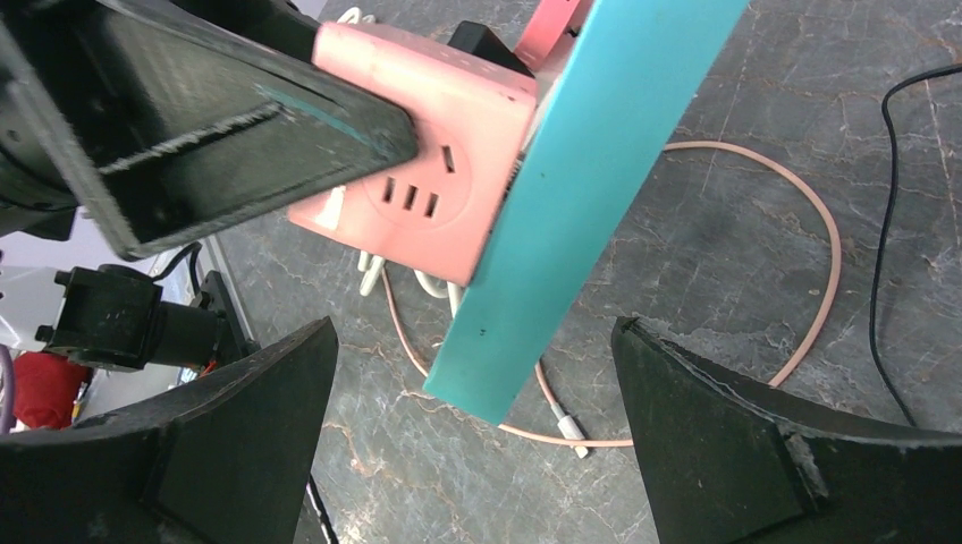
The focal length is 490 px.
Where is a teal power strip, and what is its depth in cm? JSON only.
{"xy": [649, 45], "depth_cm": 11.5}
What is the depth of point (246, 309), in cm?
51.4
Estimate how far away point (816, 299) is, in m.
0.198
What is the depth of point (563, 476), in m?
0.246
